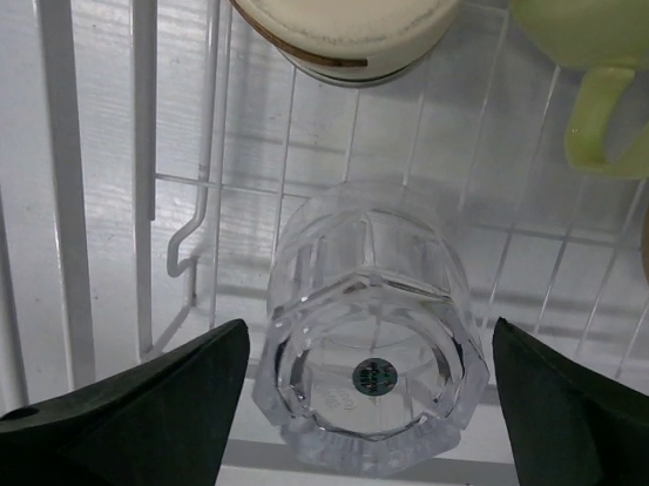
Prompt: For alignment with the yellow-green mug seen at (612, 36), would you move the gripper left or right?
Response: My answer: right.

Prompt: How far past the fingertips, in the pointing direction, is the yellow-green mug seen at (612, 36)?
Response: 5.5 cm.

